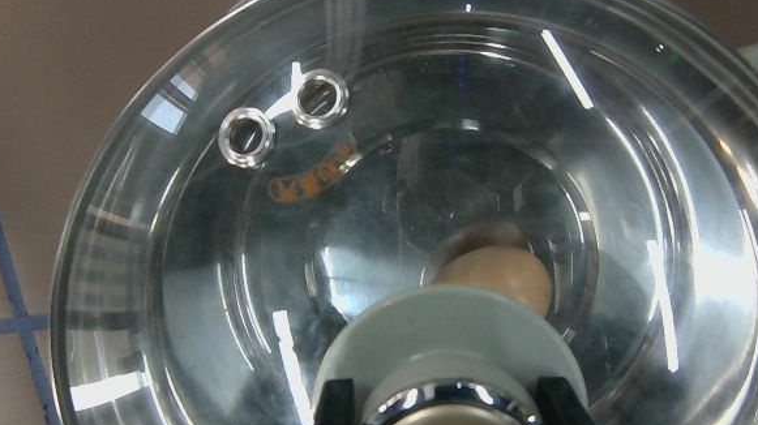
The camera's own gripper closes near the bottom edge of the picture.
Q1. Say whether the lid is left of the gripper.
A1. No.

Q2. How far ahead along the tool axis is the lid from the TCP in cm?
A2. Approx. 7.2 centimeters.

